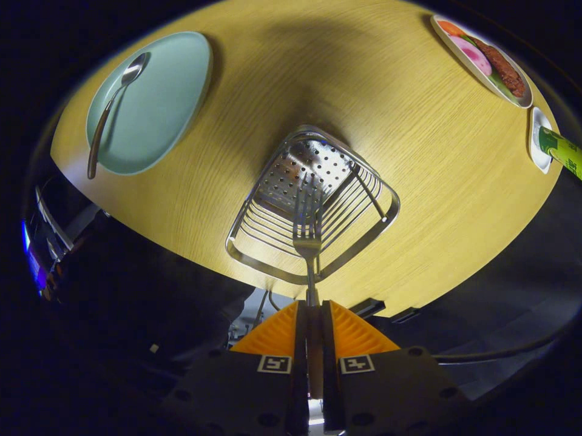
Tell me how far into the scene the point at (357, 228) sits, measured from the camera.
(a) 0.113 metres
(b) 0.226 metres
b
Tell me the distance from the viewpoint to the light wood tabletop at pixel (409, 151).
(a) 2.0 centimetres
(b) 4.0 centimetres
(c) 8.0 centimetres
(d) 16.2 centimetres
d
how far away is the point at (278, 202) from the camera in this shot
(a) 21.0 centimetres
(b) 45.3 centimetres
a
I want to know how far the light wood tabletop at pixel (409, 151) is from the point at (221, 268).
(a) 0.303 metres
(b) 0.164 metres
a
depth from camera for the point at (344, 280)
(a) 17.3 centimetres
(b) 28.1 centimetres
b
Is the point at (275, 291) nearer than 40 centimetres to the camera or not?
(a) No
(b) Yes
b
